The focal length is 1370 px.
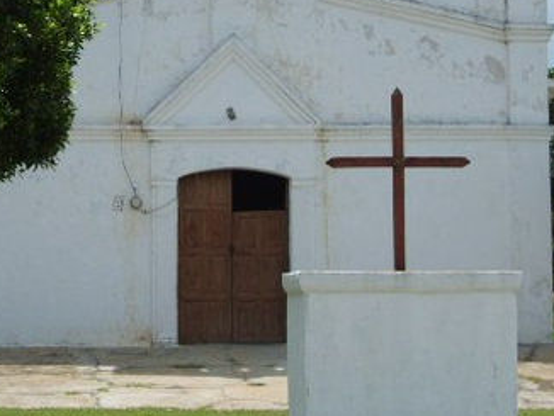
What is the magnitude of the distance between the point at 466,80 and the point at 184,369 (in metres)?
5.54

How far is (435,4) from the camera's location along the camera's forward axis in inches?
707

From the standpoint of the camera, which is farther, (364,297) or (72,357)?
(72,357)

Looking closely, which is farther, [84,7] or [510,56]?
[510,56]

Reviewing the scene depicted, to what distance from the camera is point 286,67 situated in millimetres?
17651

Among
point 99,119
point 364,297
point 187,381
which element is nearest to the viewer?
point 364,297

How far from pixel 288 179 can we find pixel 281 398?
4.79 meters

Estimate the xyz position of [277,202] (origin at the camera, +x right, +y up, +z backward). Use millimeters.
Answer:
(11, 71, -18960)

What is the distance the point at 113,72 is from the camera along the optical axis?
17436 millimetres

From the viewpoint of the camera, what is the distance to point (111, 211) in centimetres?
1741

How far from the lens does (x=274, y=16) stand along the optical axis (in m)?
17.7

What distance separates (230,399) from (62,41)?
5.26m

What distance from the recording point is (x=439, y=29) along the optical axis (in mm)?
17955

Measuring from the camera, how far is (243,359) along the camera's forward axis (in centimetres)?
1629

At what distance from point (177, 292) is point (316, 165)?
2.40 meters

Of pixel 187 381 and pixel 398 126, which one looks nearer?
pixel 398 126

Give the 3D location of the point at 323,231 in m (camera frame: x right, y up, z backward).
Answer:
(0.60, -0.30, -17.71)

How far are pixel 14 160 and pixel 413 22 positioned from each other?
9.53 m

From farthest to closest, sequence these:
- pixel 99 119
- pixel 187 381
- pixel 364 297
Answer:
1. pixel 99 119
2. pixel 187 381
3. pixel 364 297

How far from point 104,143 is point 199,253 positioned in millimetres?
1870

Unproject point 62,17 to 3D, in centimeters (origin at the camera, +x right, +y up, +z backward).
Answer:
(-143, 126, -902)

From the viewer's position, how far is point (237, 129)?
17.4 meters

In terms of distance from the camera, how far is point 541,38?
18130mm
